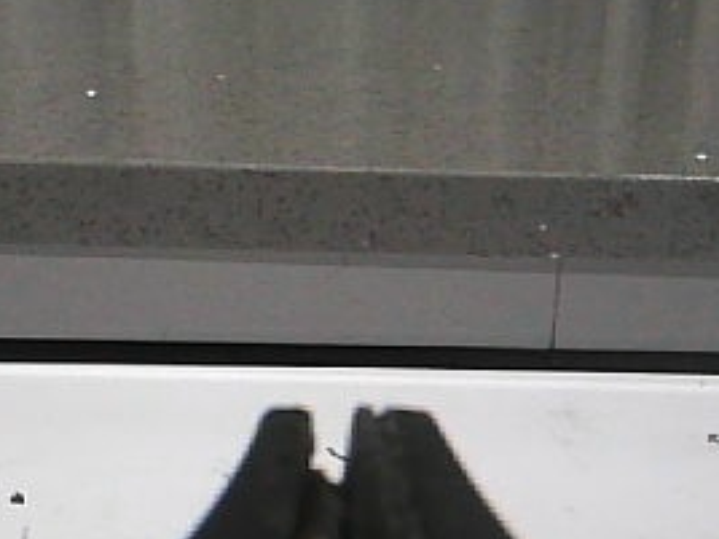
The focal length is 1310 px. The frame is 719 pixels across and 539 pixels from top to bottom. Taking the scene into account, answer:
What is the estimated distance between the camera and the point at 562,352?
24.29 inches

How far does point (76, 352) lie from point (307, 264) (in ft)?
0.38

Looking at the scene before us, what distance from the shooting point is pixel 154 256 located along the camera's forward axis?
23.08 inches

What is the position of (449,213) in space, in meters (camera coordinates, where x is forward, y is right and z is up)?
(0.574, 0.039, 0.025)

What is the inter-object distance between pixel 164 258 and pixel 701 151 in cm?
25.1

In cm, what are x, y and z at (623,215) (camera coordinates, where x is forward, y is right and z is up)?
(57.4, 11.6, 2.4)

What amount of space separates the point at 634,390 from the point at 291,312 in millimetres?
158

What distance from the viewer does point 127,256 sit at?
0.59 m

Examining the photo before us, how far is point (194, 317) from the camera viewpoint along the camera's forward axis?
0.60m

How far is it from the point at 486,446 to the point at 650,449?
67 mm

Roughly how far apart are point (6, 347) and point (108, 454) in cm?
10.9

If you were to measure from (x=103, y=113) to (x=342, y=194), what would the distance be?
13.8 cm

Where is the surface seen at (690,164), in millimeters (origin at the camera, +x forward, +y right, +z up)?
(588, 149, 47)

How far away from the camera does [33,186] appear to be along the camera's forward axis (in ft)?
1.86

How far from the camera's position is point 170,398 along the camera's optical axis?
56.8 centimetres

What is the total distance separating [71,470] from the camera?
0.51 m

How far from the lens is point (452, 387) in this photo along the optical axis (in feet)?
1.93

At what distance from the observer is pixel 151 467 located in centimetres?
51.6
